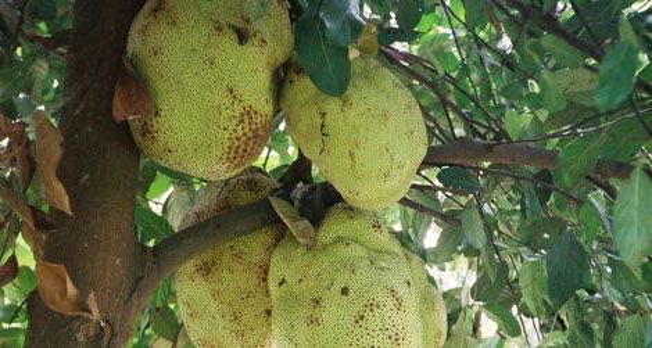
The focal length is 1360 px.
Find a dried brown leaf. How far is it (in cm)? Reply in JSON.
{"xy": [50, 161], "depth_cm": 224.3}
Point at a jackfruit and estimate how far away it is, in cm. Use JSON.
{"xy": [358, 132], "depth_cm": 261.9}
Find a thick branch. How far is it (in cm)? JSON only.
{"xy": [509, 155], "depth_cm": 264.5}
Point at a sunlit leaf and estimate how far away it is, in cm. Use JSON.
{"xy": [322, 56], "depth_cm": 238.2}
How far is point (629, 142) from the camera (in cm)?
234.6
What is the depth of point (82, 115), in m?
2.54
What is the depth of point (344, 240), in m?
2.68
